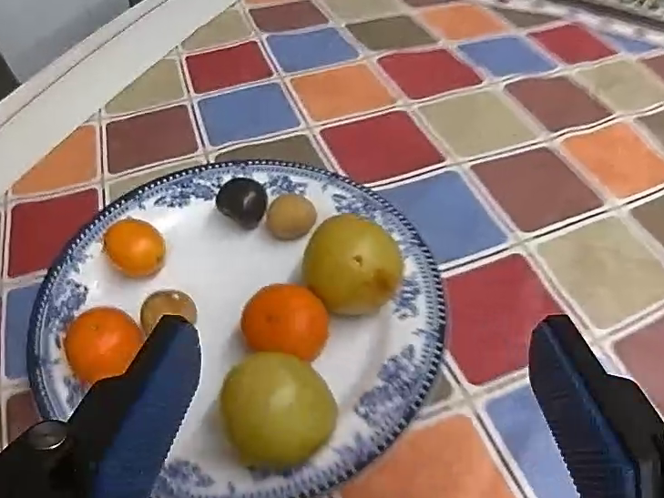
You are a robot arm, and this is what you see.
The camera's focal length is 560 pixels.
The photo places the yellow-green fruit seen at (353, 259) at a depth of 9.8 inches.
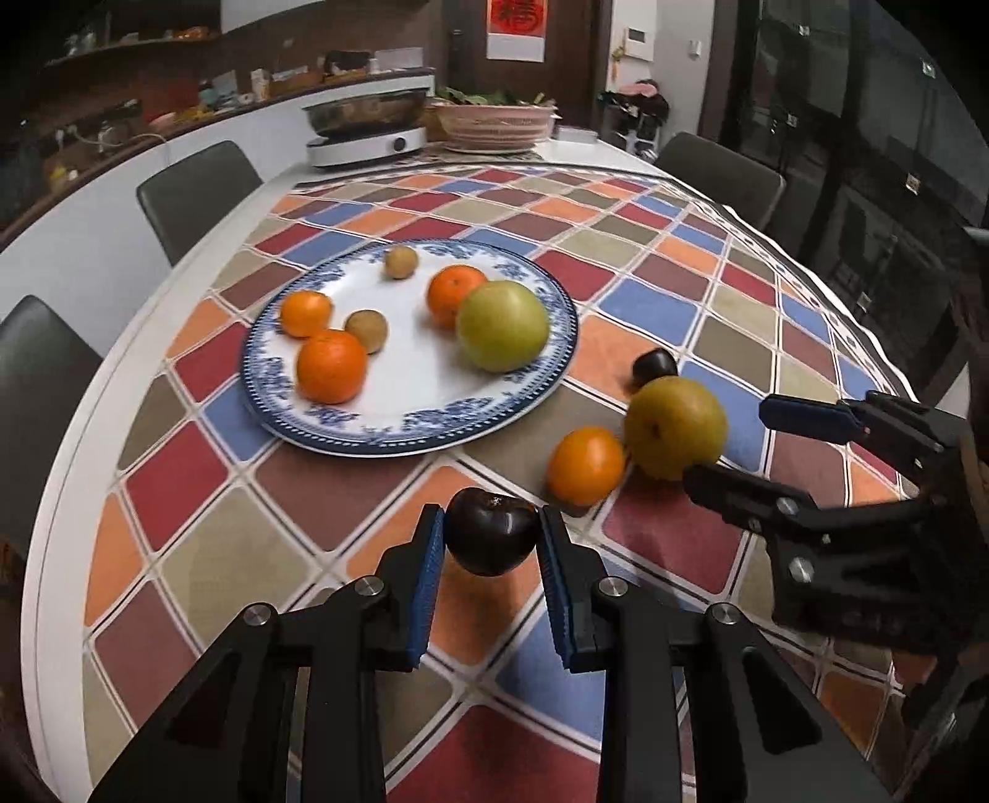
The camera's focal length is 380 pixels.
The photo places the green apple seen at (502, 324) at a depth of 7.0 inches.
